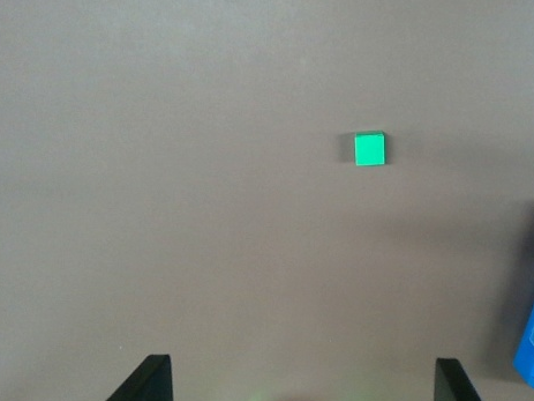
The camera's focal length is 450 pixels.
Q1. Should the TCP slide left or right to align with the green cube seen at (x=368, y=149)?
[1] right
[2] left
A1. [1]

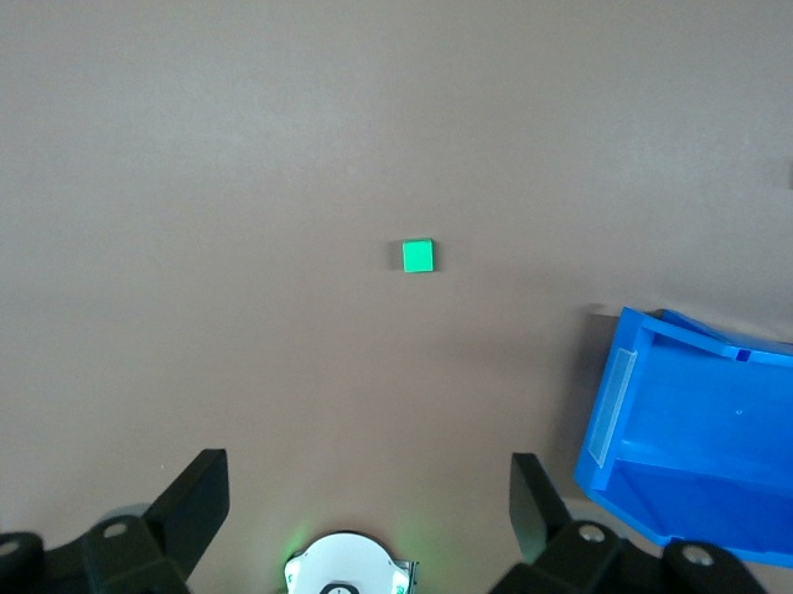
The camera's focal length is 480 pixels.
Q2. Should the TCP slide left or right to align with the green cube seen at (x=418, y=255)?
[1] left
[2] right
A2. [2]

